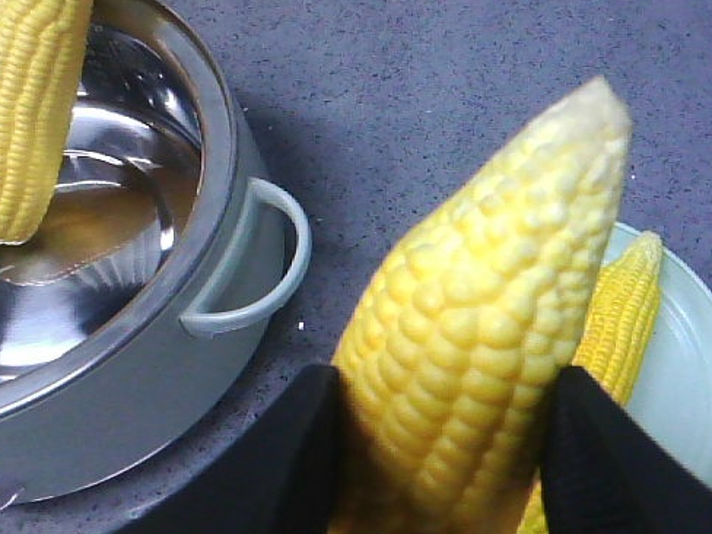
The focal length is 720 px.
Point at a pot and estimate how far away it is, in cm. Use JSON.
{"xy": [127, 315], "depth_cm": 29.2}
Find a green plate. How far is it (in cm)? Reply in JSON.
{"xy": [690, 399], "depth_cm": 39.2}
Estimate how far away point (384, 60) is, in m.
0.52
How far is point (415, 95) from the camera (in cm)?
50.2
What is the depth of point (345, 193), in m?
0.46
